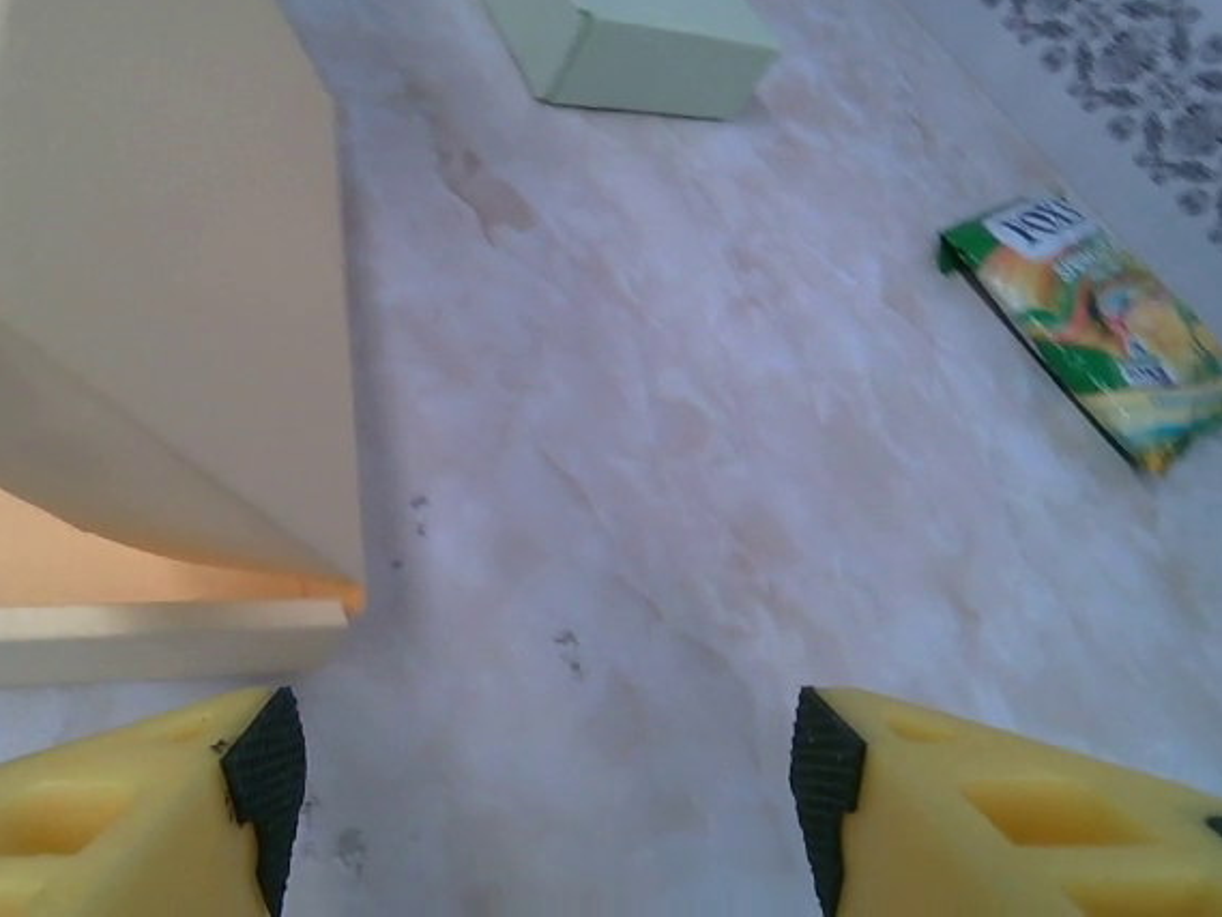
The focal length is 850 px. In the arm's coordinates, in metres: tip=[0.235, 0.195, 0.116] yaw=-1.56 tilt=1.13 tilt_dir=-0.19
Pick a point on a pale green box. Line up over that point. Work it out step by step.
Pale green box: at (615, 9)
Going straight down, the gripper lands at: (343, 870)
Offset right in the image ≈ 0.052 m
Offset up in the image ≈ 0.289 m
Image right, in the arm's axes = (cos(yaw), sin(yaw)) = (cos(-1.56), sin(-1.56)) = (0.011, -1.000)
Image up, in the arm's axes = (-sin(yaw), cos(yaw)) = (1.000, 0.011)
Move = offset right × image right + offset up × image up = 0.052 × (0.011, -1.000) + 0.289 × (1.000, 0.011) = (0.290, -0.049) m
Goal = tip + move = (0.235, 0.195) + (0.290, -0.049) = (0.525, 0.146) m
Length of the move = √(0.290² + (-0.049)²) = 0.294 m
Lined up before the move (within 0.02 m)? 0.294 ≥ 0.02, so no
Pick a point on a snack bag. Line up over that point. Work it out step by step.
Snack bag: at (1115, 338)
Going straight down, the gripper lands at: (343, 870)
Offset right in the image ≈ 0.314 m
Offset up in the image ≈ 0.229 m
Image right, in the arm's axes = (cos(yaw), sin(yaw)) = (cos(-1.56), sin(-1.56)) = (0.011, -1.000)
Image up, in the arm's axes = (-sin(yaw), cos(yaw)) = (1.000, 0.011)
Move = offset right × image right + offset up × image up = 0.314 × (0.011, -1.000) + 0.229 × (1.000, 0.011) = (0.232, -0.311) m
Goal = tip + move = (0.235, 0.195) + (0.232, -0.311) = (0.467, -0.116) m
Length of the move = √(0.232² + (-0.311)²) = 0.388 m
Lined up before the move (within 0.02 m)? 0.388 ≥ 0.02, so no
